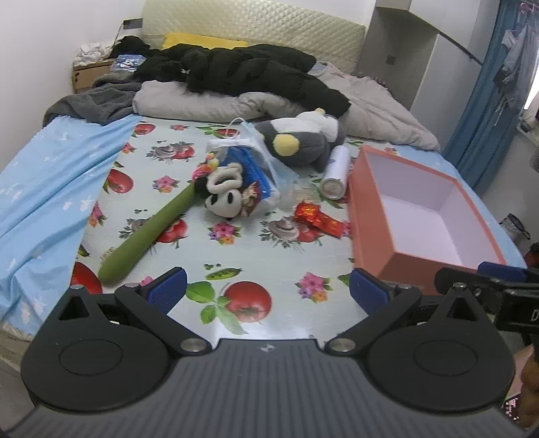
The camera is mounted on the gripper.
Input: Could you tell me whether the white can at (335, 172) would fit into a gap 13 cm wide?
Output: Yes
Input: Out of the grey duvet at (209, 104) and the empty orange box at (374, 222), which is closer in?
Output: empty orange box
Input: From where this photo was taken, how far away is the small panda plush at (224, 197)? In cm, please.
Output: 42.2
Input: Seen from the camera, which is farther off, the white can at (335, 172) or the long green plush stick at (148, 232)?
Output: white can
